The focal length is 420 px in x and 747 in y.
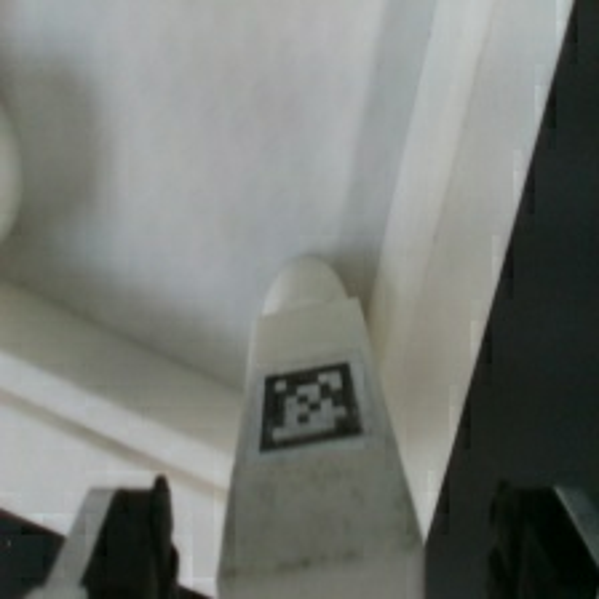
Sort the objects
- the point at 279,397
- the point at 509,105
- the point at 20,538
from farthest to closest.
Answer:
the point at 20,538 > the point at 509,105 > the point at 279,397

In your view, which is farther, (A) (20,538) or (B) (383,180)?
(A) (20,538)

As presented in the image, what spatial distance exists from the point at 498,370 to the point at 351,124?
0.250 feet

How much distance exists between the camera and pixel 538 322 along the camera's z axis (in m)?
0.155

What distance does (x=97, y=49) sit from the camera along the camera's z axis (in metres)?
0.132

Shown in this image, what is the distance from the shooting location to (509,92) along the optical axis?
113mm

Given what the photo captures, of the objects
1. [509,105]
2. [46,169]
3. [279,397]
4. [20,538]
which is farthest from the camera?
[20,538]

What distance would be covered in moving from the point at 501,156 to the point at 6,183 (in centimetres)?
14.5

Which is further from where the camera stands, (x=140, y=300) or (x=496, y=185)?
(x=140, y=300)

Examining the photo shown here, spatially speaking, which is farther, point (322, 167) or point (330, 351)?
point (322, 167)

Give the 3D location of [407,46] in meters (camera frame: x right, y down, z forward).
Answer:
(0.033, -0.044, 0.135)

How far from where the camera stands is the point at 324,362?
9.7 cm

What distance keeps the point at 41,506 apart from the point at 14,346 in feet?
0.097

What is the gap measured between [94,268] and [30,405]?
0.103 ft

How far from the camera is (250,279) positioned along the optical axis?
146mm

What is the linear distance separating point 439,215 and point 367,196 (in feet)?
0.099

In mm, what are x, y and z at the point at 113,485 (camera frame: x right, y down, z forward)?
(-58, 33, 130)

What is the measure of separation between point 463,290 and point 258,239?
66 millimetres

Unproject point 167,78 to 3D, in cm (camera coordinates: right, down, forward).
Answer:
(-4.3, -3.8, 13.4)

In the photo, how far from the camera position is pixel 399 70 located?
136 mm

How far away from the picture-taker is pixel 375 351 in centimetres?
13.3

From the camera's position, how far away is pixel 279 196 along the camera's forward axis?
0.465 feet

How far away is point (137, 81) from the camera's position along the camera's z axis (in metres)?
0.134
